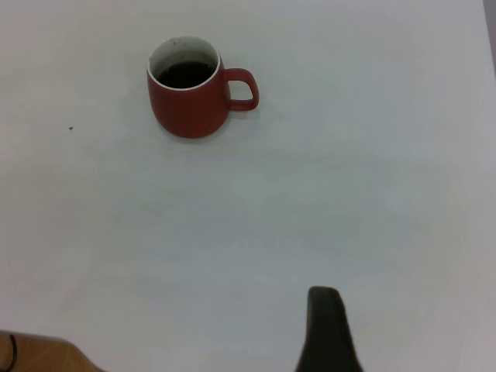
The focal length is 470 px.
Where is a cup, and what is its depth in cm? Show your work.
Location: (191, 108)
Opposite edges: (170, 39), (221, 126)
Size in the image = sqrt((221 - 170)**2 + (126 - 39)**2) = 101 px
Actual size ~ 11.4 cm
Depth = focal length * actual size / size in the image = 470 * 11.4 / 101 = 53.0 cm
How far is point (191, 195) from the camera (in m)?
0.537
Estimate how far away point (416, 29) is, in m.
0.659
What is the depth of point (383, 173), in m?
0.550
